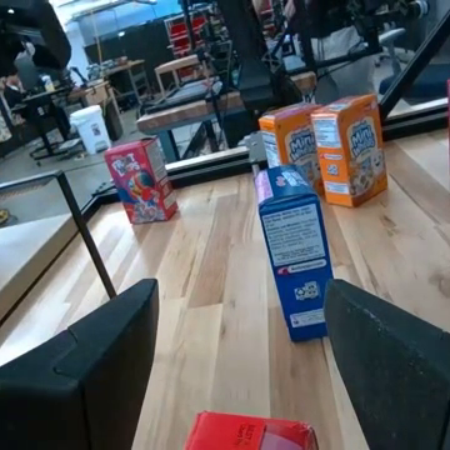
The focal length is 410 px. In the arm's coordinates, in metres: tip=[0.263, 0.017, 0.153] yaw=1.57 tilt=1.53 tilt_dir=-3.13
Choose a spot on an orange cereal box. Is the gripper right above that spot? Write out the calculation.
Orange cereal box: pixel (348, 129)
Going straight down, the gripper lands at: (281, 410)
Offset right in the picture ≈ 0.140 m
Offset up in the picture ≈ 0.385 m
Picture right, in the arm's axes = (cos(yaw), sin(yaw)) = (cos(1.57), sin(1.57)) = (0.001, 1.000)
Picture up, in the arm's axes = (-sin(yaw), cos(yaw)) = (-1.000, 0.001)
Move = offset right × picture right + offset up × picture up = 0.140 × (0.001, 1.000) + 0.385 × (-1.000, 0.001) = (-0.385, 0.140) m
New position = tip + move = (0.263, 0.017) + (-0.385, 0.140) = (-0.122, 0.157) m
Length of the move = √((-0.385)² + 0.140²) = 0.410 m
Lined up (within 0.02 m)? 0.410 ≥ 0.02, so no
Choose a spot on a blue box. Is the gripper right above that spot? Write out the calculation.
Blue box: pixel (289, 208)
Going straight down, the gripper lands at: (281, 410)
Offset right in the picture ≈ 0.032 m
Offset up in the picture ≈ 0.165 m
Picture right, in the arm's axes = (cos(yaw), sin(yaw)) = (cos(1.57), sin(1.57)) = (0.001, 1.000)
Picture up, in the arm's axes = (-sin(yaw), cos(yaw)) = (-1.000, 0.001)
Move = offset right × picture right + offset up × picture up = 0.032 × (0.001, 1.000) + 0.165 × (-1.000, 0.001) = (-0.165, 0.032) m
New position = tip + move = (0.263, 0.017) + (-0.165, 0.032) = (0.098, 0.049) m
Length of the move = √((-0.165)² + 0.032²) = 0.168 m
Lined up (within 0.02 m)? 0.168 ≥ 0.02, so no
